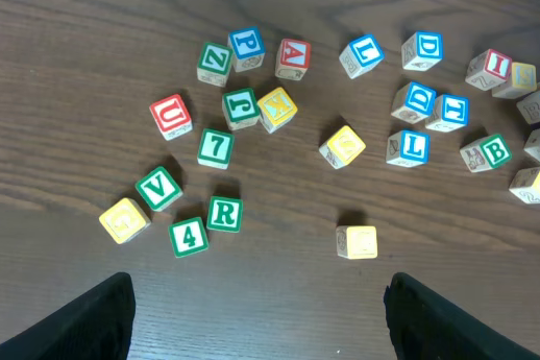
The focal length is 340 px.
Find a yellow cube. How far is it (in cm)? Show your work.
Location: (356, 236)
Edge pixels: (337, 243), (376, 243)
Size in pixels = 376 - 337 = 39 px
Actual size ≈ 3.7 cm
Distance = focal length * actual size / size in pixels = 340 * 3.7 / 39 = 32.3 cm
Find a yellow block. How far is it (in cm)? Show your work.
Location: (277, 105)
Edge pixels: (269, 94), (286, 120)
Size in pixels = sqrt((286 - 269)^2 + (120 - 94)^2) = 31 px
Actual size ≈ 3.1 cm
Distance = focal length * actual size / size in pixels = 340 * 3.1 / 31 = 34.0 cm
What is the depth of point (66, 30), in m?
0.35
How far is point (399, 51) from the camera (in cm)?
39.4
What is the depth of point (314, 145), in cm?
36.4
